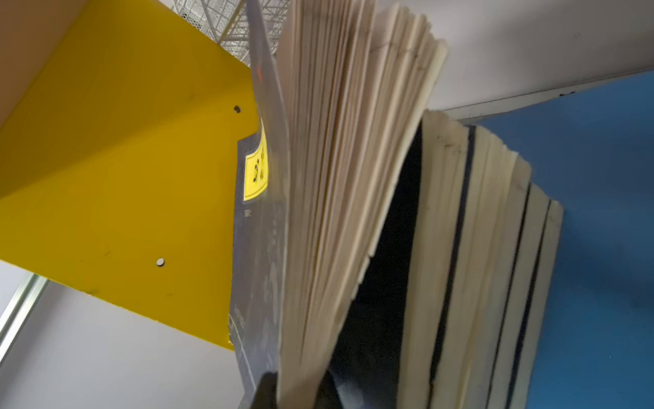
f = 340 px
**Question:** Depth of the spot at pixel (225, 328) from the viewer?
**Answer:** 10.4 inches

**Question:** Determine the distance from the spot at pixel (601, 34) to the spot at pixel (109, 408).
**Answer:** 31.9 inches

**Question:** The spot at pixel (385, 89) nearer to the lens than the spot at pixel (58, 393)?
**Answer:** yes

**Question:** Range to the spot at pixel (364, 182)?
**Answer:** 3.2 inches

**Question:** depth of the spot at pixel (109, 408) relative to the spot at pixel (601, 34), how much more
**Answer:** 8.7 inches

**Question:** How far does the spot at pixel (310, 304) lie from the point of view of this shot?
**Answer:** 3.2 inches

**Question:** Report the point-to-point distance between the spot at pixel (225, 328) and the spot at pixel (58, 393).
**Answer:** 18.8 inches

